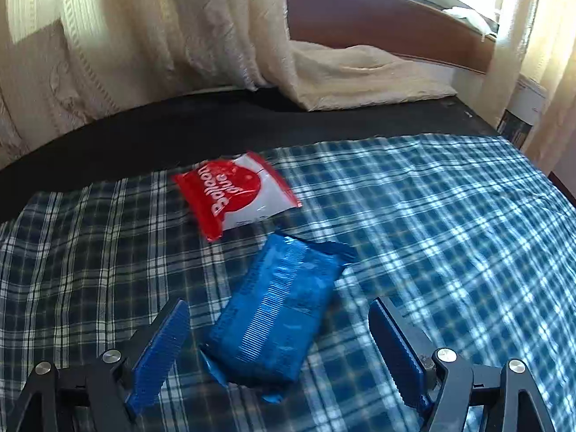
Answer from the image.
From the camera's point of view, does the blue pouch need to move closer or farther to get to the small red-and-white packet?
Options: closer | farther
farther
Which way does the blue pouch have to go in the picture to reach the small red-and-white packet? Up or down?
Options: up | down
up
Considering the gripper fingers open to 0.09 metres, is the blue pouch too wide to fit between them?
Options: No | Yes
No
